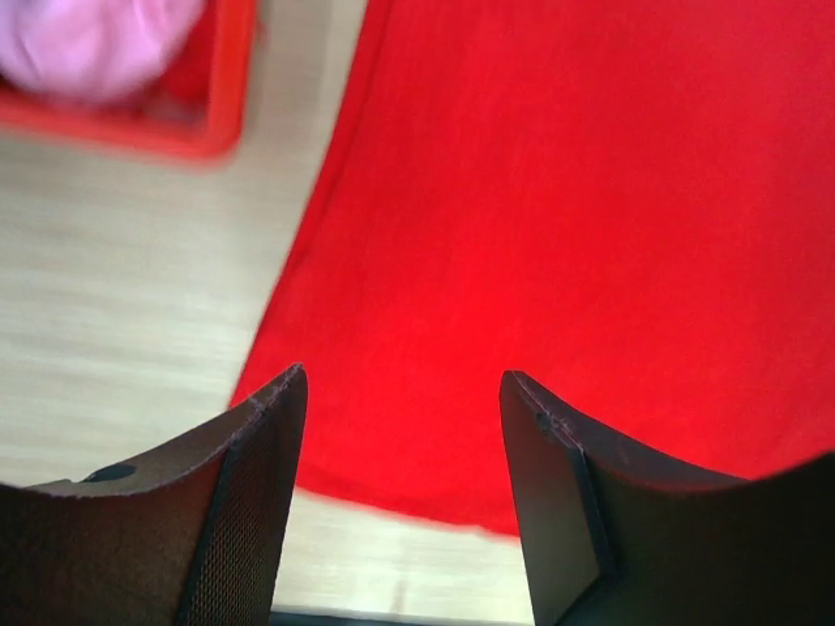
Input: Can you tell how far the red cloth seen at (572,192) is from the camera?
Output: around 32.4 centimeters
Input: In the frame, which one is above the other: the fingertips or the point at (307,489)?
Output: the fingertips
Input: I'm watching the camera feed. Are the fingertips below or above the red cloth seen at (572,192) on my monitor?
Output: below
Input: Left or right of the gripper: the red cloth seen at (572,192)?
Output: right
